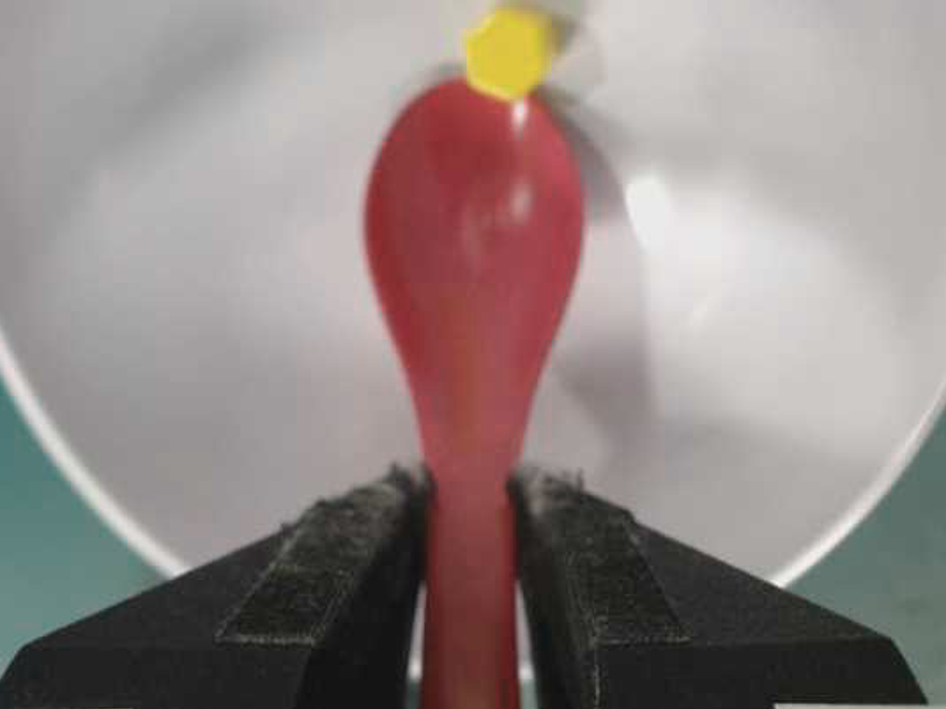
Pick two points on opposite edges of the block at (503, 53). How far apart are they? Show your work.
Actual size ≈ 1.5 cm
Edges: (465, 53), (554, 53)
Size in the image = 554 − 465 = 89 px
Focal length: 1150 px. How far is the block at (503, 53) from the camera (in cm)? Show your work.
Depth = focal length × actual size / size in the image = 1150 × 1.5 / 89 = 19.4 cm
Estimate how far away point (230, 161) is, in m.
0.204
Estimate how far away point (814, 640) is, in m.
0.089
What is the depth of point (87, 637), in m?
0.088
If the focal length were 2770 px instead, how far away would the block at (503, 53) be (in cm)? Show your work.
Depth = focal length × actual size / size in the image = 2770 × 1.5 / 89 = 46.7 cm
